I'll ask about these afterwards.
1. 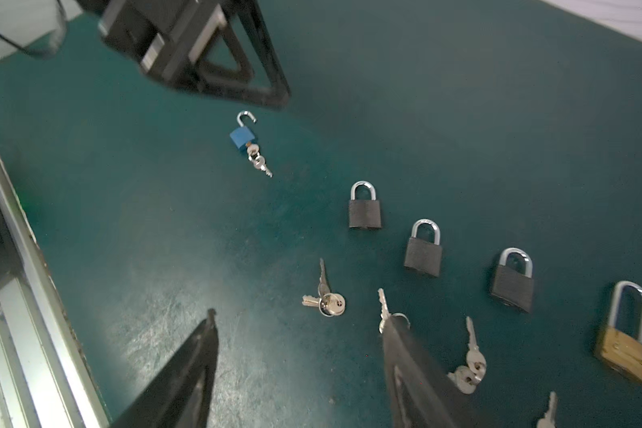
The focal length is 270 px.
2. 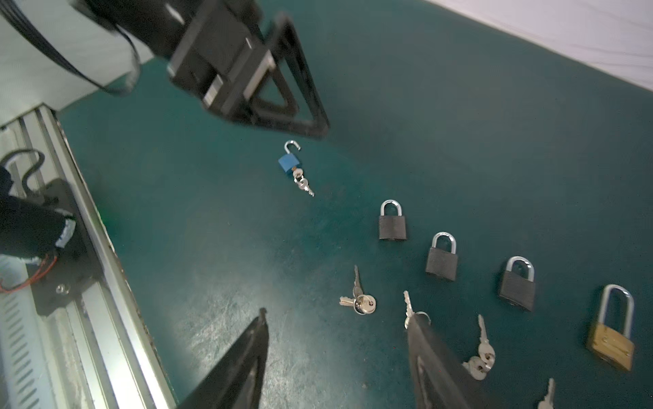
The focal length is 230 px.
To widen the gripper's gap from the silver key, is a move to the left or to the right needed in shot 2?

left

